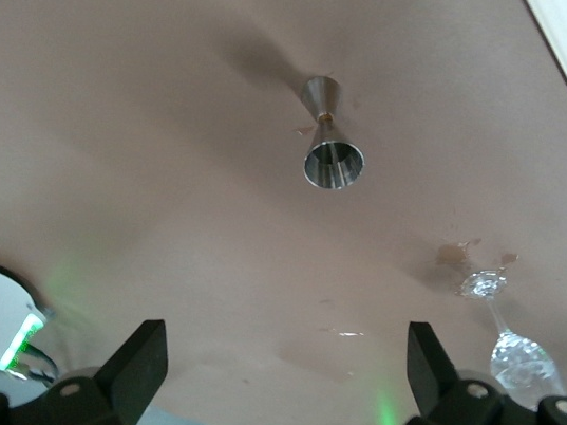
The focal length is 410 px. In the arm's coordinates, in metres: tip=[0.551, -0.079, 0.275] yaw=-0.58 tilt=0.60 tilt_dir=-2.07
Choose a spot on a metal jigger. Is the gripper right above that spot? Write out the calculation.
Metal jigger: at (334, 162)
Spot straight below the gripper: (282, 66)
Offset right in the image ≈ 0.039 m
Offset up in the image ≈ -0.044 m
Image right, in the arm's axes = (cos(yaw), sin(yaw)) = (cos(-0.58), sin(-0.58)) = (0.836, -0.548)
Image up, in the arm's axes = (-sin(yaw), cos(yaw)) = (0.548, 0.836)
Move = offset right × image right + offset up × image up = 0.039 × (0.836, -0.548) + (-0.044) × (0.548, 0.836) = (0.008, -0.058) m
New position = tip + move = (0.551, -0.079) + (0.008, -0.058) = (0.559, -0.137) m
Distance to move = √(0.008² + (-0.058)²) = 0.059 m
Lined up (within 0.02 m)? 0.059 ≥ 0.02, so no
